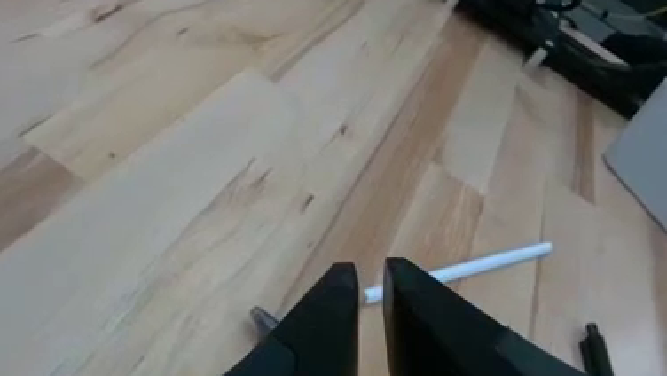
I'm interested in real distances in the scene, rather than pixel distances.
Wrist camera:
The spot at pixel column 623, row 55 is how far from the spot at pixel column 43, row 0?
roughly 621 mm
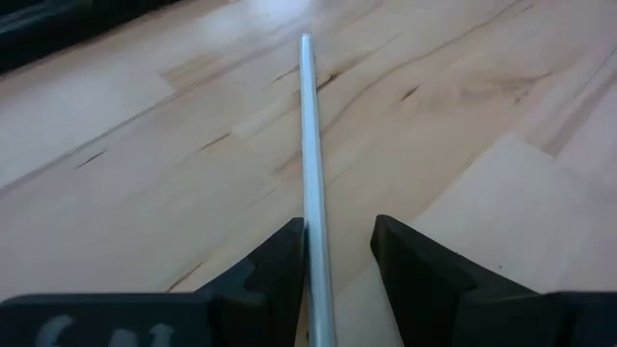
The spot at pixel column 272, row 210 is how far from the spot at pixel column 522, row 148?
roughly 66 mm
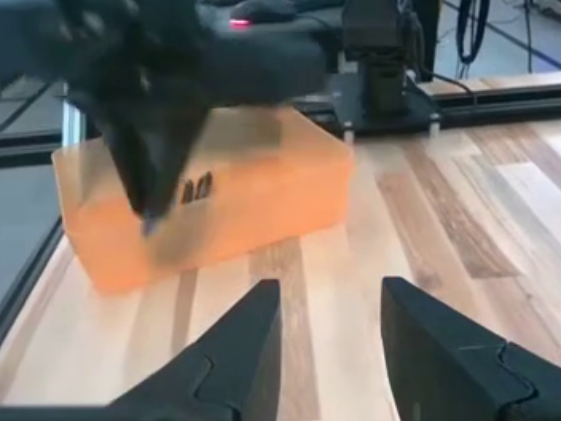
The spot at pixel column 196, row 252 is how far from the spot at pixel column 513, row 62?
roughly 3369 mm
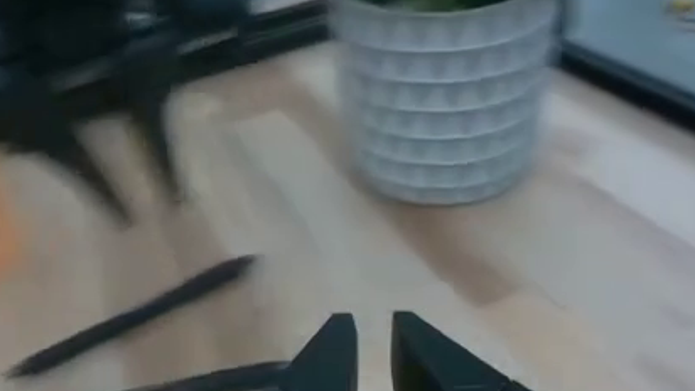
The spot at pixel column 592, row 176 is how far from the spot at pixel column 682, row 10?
roughly 2851 mm
